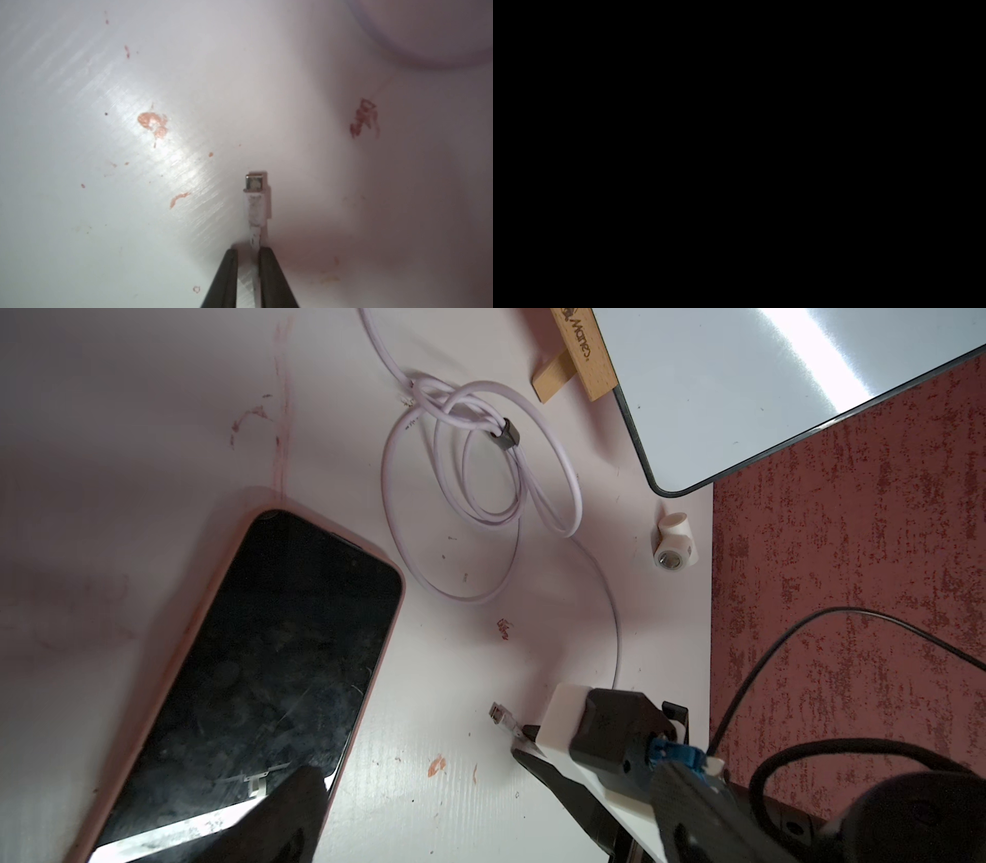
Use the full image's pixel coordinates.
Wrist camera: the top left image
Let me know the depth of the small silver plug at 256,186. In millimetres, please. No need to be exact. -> 87 mm
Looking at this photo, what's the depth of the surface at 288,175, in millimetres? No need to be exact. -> 88 mm
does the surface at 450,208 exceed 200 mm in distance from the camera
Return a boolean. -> false
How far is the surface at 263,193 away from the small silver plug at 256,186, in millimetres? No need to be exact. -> 5 mm
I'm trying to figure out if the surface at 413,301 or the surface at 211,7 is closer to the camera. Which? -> the surface at 211,7
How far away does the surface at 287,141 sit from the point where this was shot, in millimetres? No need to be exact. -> 84 mm
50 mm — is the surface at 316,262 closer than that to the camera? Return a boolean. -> false
